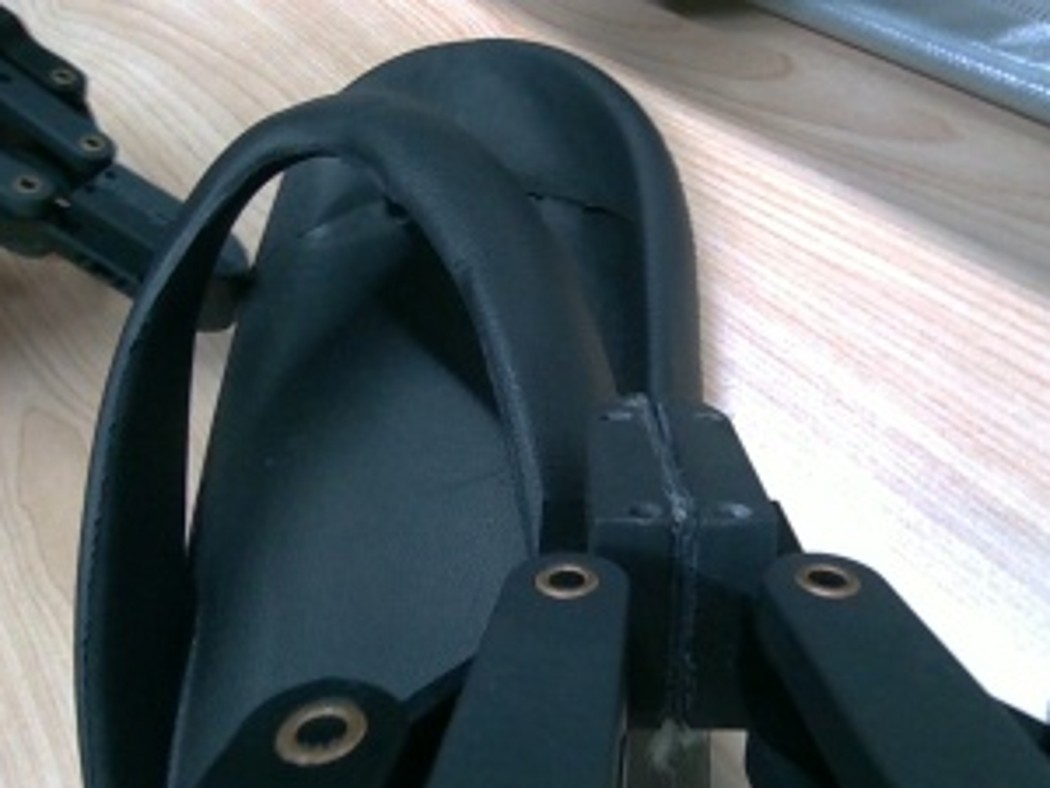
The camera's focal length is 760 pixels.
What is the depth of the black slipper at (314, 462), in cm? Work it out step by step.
Real size ≈ 19.3 cm
Edge pixels: (84, 764), (608, 80)
Size in pixels = √((608 − 84)² + (764 − 80)²) = 862 px
Distance from the camera = focal length × real size ÷ size in pixels = 760 × 19.3 ÷ 862 = 17.0 cm
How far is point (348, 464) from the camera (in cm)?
17.2
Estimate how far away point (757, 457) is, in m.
0.157
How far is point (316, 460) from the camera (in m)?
0.174
